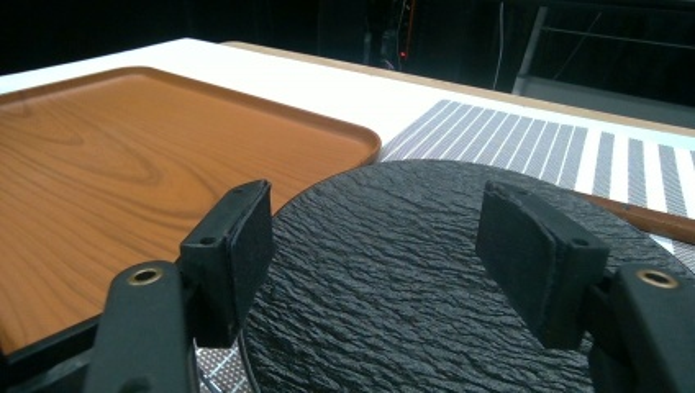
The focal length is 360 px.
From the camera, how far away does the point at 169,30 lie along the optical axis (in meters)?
1.283

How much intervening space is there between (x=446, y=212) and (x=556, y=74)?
157.6cm

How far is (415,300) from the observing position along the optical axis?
0.168 meters

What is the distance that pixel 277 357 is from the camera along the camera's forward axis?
13.3 centimetres

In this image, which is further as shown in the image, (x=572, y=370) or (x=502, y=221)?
(x=572, y=370)

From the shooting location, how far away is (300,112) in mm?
342

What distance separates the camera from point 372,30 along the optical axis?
5.998 ft

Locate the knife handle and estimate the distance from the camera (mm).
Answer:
(648, 218), 222 mm

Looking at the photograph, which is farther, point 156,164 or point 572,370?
point 156,164

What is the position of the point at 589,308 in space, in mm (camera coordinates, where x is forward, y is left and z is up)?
(70, -48, -22)

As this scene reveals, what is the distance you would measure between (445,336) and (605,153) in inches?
10.31

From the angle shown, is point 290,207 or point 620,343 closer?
point 620,343

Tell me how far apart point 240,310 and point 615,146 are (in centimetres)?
36.7

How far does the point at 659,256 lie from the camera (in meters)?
0.176

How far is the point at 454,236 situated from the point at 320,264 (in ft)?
0.262

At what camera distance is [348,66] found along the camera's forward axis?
59.0cm

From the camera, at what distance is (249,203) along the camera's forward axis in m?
0.087

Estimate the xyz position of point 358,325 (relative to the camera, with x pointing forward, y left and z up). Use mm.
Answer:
(154, -5, -56)
